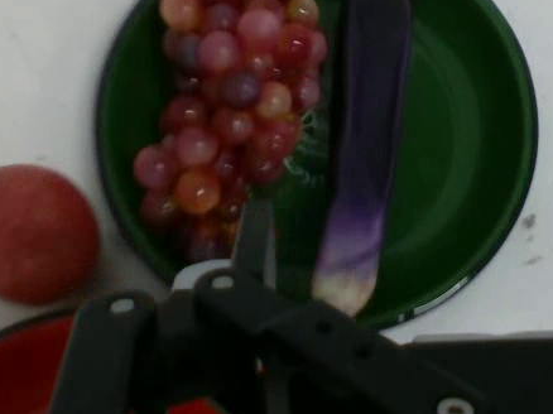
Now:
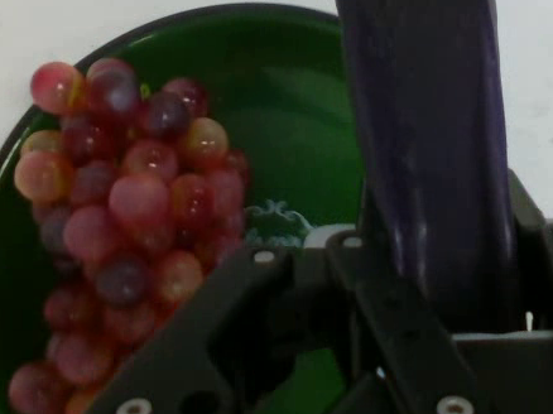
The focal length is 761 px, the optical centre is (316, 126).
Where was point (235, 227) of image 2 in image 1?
[317, 79]
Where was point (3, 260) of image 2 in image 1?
[133, 77]
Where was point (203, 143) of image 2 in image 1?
[301, 11]
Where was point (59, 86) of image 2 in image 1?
out of view
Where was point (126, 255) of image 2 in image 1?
[243, 70]
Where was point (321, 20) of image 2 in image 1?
out of view
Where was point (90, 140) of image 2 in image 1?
out of view
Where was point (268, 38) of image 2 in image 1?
out of view
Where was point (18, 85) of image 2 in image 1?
out of view
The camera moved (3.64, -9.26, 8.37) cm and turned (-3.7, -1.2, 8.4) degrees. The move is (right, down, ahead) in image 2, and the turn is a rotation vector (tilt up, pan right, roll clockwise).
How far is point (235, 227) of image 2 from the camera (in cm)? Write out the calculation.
Same point in image 1: (317, 79)
Lens distortion: small
Corrected for the turn = (317, 79) rotated by (3.7, 1.2, -8.4) degrees = (322, 29)
Parallax in y = 29 - 227 = -198 px
Pixels from centre = 29 - 126 = -97 px
Depth = (focal length * move down - pixels from centre * move ahead) / parallax = (761 * (-9.26) - (-97) * 8.37) / (-198) = (-7046.86 - (-811.89)) / (-198) = -6234.97 / (-198) = 31.5 cm
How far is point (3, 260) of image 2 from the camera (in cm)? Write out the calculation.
Same point in image 1: (133, 77)
Lens distortion: small
Corrected for the turn = (133, 77) rotated by (3.7, 1.2, -8.4) degrees = (140, 54)
Parallax in y = 54 - 260 = -206 px
Pixels from centre = 54 - 126 = -72 px
Depth = (focal length * move down - pixels from centre * move ahead) / parallax = (761 * (-9.26) - (-72) * 8.37) / (-206) = (-7046.86 - (-602.64)) / (-206) = -6444.22 / (-206) = 31.3 cm
